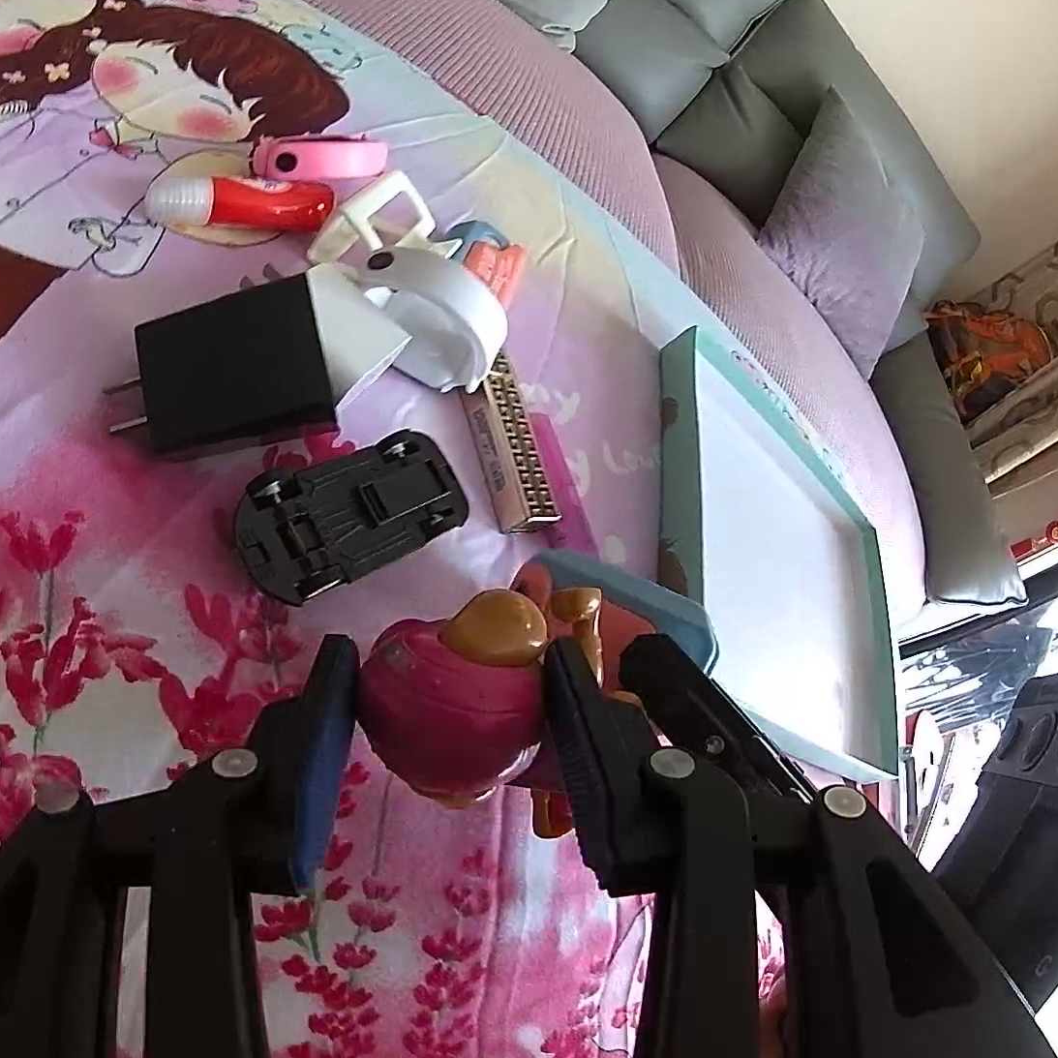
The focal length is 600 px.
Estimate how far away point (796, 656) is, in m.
0.32
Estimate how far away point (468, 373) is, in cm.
21.7
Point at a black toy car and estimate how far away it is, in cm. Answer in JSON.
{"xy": [316, 528], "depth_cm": 15.5}
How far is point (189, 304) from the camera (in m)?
0.18
